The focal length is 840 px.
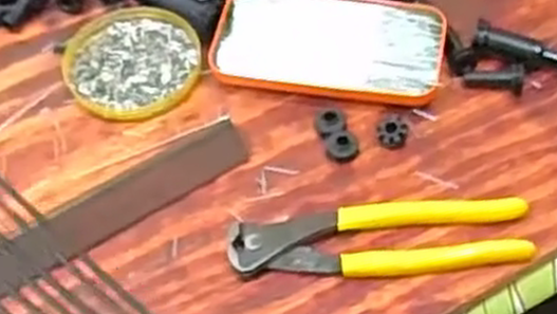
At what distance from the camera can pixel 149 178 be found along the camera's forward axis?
50.2cm

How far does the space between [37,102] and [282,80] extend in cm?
15.3

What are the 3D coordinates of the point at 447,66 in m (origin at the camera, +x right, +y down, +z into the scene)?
(0.110, -0.059, 0.535)

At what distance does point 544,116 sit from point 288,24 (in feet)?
0.58

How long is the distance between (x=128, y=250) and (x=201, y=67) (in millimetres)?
133

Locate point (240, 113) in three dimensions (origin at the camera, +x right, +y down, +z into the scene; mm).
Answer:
(-23, -27, 532)

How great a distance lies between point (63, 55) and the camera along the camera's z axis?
0.56 m

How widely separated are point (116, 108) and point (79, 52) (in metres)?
0.05

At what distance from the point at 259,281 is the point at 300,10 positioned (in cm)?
19.1

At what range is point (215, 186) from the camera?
50.2 centimetres

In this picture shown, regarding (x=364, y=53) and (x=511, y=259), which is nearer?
(x=511, y=259)

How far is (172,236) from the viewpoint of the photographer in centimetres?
48.7

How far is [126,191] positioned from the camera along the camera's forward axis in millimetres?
498

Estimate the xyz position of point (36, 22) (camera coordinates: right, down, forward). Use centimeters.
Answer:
(-16.0, -9.1, 58.7)

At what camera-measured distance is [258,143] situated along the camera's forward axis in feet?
1.69

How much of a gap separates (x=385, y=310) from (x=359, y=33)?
18.9cm

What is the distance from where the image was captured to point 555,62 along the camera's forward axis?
20.67 inches

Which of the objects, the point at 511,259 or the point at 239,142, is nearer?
the point at 511,259

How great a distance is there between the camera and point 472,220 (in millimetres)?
470

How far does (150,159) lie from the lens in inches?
20.19
